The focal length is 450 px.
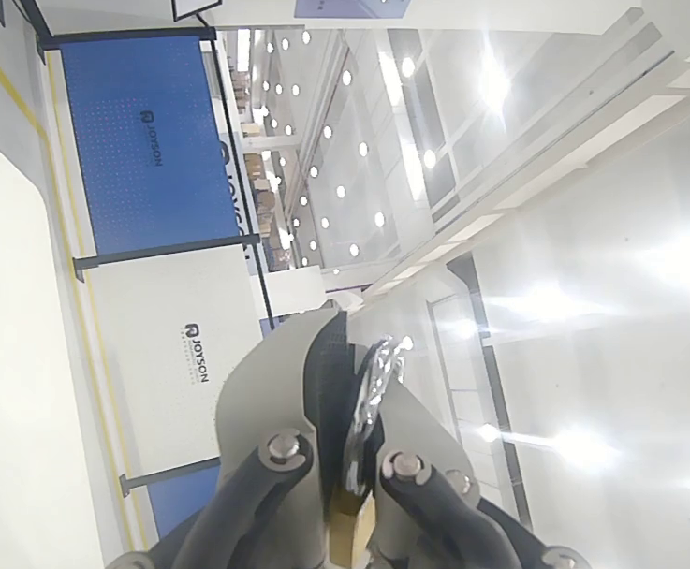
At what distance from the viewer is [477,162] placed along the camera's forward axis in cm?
734.4

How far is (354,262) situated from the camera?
9.327 metres

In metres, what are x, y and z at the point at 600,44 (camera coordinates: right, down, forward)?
(3.081, -2.896, 5.608)

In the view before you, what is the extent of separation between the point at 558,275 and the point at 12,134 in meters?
6.942

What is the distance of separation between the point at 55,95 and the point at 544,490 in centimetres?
810.6

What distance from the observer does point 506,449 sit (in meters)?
7.785

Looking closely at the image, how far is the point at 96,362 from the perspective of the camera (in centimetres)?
288.1

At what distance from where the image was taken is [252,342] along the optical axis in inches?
122.37

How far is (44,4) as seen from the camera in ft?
9.489

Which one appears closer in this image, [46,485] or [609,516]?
[46,485]

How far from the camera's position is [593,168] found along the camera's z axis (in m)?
6.698

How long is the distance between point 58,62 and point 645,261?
22.052ft

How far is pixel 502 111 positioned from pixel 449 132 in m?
0.865

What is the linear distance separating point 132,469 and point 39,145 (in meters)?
2.085

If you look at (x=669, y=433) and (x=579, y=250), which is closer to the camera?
(x=669, y=433)

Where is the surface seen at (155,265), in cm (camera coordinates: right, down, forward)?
(-126.0, -12.5, 307.2)

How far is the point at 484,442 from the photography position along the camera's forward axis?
7.903 metres

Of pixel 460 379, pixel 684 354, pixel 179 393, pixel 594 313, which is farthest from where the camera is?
pixel 460 379

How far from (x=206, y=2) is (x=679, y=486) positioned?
23.374ft

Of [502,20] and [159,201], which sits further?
[502,20]

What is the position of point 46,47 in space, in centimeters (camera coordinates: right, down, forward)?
(-190.1, -150.6, 305.0)

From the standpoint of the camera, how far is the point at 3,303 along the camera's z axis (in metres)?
0.447

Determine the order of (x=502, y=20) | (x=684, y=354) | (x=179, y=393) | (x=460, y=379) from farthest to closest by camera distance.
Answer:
(x=460, y=379) → (x=684, y=354) → (x=502, y=20) → (x=179, y=393)
